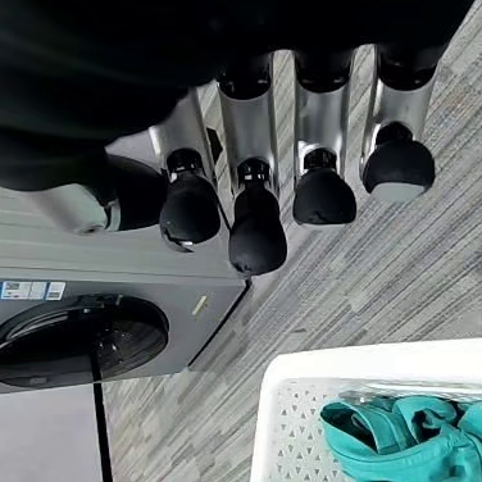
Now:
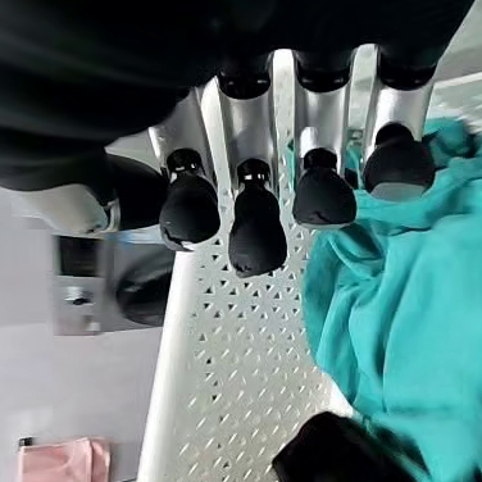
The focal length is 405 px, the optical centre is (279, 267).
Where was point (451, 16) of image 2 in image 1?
on the gripper
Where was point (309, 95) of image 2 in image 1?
on the gripper
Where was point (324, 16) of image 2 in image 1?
on the gripper
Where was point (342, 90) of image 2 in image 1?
on the gripper
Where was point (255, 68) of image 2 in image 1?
on the gripper
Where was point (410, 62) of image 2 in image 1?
on the gripper
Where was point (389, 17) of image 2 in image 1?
on the gripper
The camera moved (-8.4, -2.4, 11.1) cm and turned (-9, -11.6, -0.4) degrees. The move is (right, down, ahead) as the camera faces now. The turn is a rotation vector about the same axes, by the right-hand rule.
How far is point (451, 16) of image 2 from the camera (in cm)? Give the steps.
In image 1: it moves with the camera, so can't triangulate
Depth by eye ≈ 7.3 cm
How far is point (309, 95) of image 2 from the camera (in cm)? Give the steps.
In image 1: it moves with the camera, so can't triangulate
Depth by eye ≈ 11.5 cm
